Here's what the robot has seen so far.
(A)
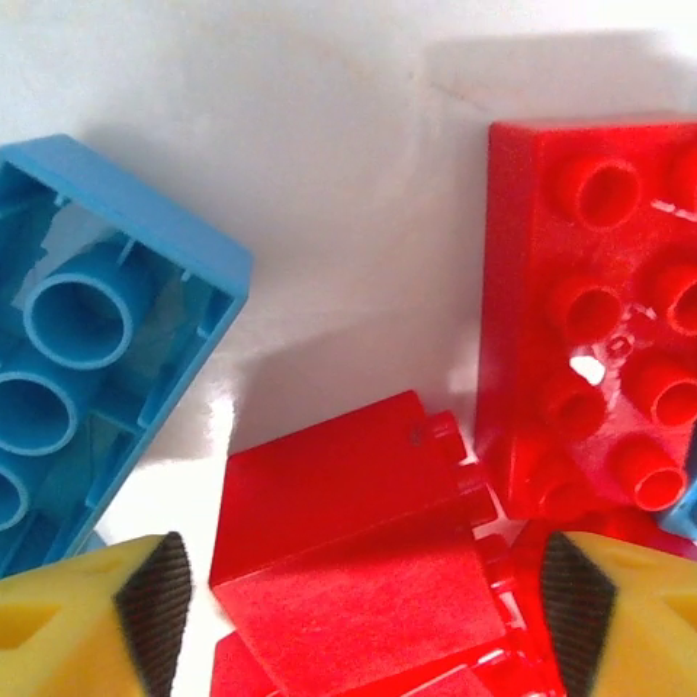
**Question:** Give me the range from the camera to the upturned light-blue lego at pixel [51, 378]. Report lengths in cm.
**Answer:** 7.5

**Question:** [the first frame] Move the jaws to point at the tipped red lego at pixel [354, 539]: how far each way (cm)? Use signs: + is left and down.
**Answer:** (0.2, -1.3)

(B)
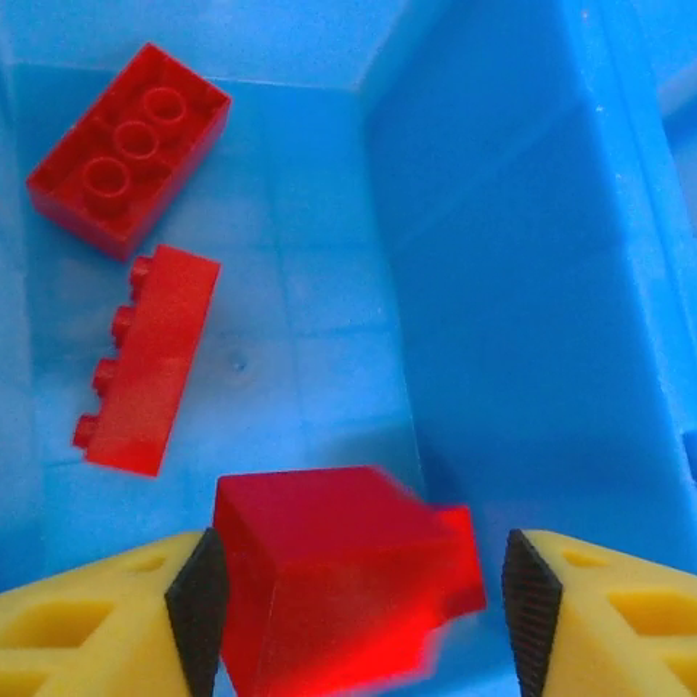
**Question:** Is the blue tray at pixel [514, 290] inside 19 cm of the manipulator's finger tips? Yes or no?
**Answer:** yes

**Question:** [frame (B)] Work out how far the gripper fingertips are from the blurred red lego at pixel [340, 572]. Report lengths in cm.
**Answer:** 0.6

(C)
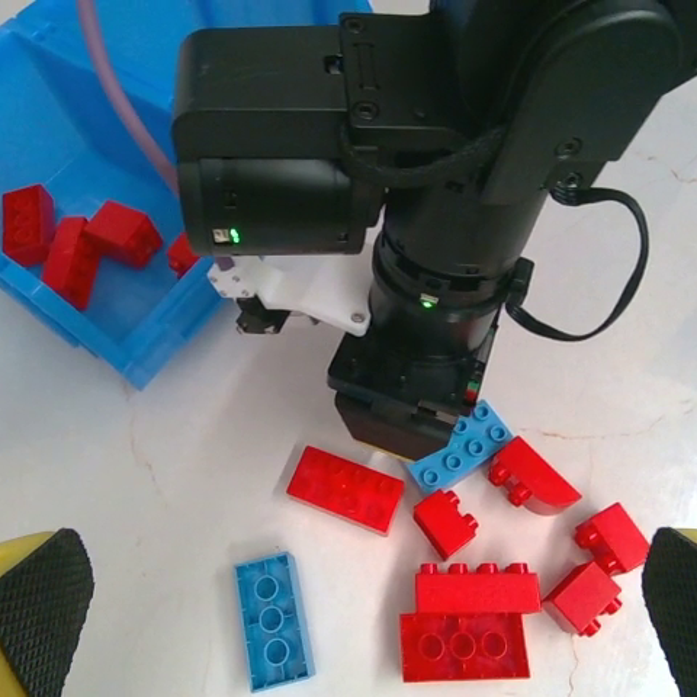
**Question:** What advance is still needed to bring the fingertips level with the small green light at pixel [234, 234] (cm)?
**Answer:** 10.8

